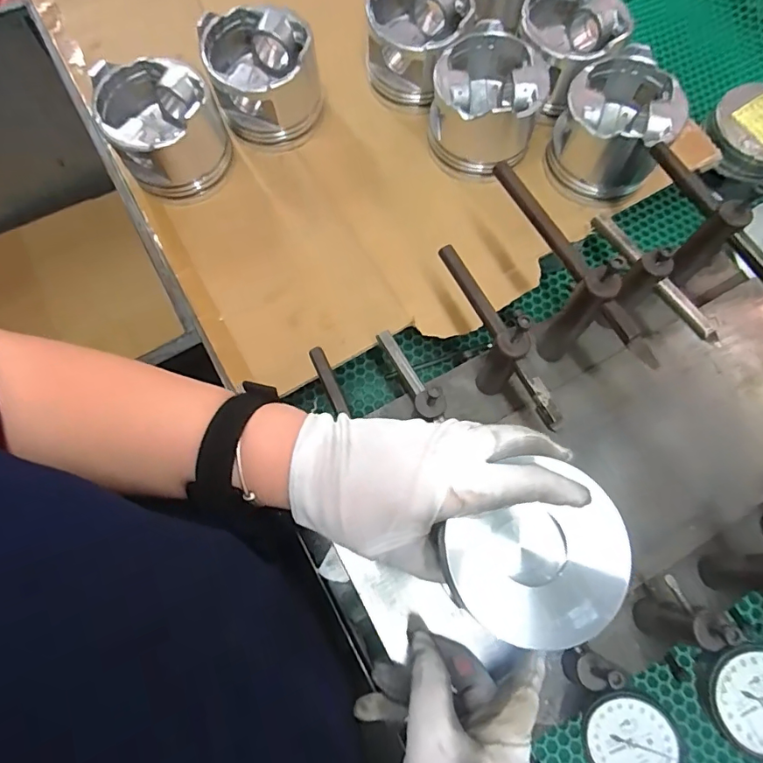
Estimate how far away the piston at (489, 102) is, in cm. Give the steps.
Edges: (489, 28), (489, 175)
Actual span ≈ 14.2 cm
Apparent span = 175 - 28 = 147 px
Focal length ≈ 500 px
Depth = focal length · actual span / apparent span = 500 · 14.2 / 147 = 48.3 cm
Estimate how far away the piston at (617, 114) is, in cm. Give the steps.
Edges: (650, 50), (554, 178)
Actual span ≈ 15.1 cm
Apparent span = √((650 - 554)² + (178 - 50)²) = 160 px
Depth = focal length · actual span / apparent span = 500 · 15.1 / 160 = 47.2 cm
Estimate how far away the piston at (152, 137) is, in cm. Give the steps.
Edges: (99, 128), (227, 129)
Actual span ≈ 12.0 cm
Apparent span = √((227 - 99)² + (129 - 128)²) = 128 px
Depth = focal length · actual span / apparent span = 500 · 12.0 / 128 = 46.9 cm
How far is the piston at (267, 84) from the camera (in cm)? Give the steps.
Edges: (259, 6), (259, 145)
Actual span ≈ 13.6 cm
Apparent span = 145 - 6 = 139 px
Depth = focal length · actual span / apparent span = 500 · 13.6 / 139 = 48.9 cm
